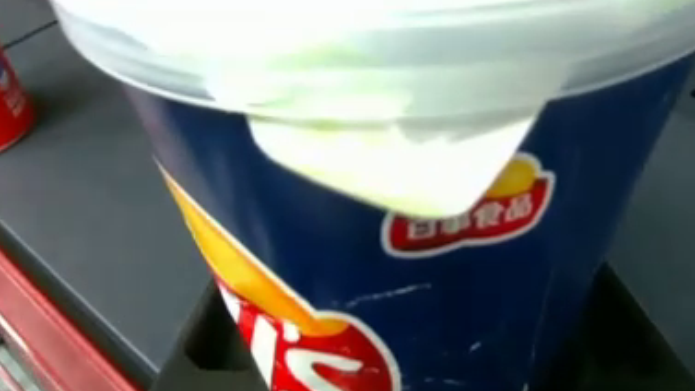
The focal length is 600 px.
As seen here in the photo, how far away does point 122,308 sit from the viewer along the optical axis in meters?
0.269

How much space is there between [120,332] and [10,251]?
9.1cm

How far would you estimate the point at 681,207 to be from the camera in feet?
0.967

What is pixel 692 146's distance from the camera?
0.325m

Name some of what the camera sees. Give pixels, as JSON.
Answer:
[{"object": "blue can", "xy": [504, 249]}]

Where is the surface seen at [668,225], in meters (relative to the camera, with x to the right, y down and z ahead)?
(0.153, 0.015, 0.287)

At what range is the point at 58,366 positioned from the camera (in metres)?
0.283

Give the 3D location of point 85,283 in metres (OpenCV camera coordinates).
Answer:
(-0.121, 0.041, 0.281)

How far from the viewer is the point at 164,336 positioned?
25.7cm

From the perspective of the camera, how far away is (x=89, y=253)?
0.294m

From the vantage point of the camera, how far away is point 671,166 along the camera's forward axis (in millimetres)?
314

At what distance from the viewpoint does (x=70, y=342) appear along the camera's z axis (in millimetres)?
270
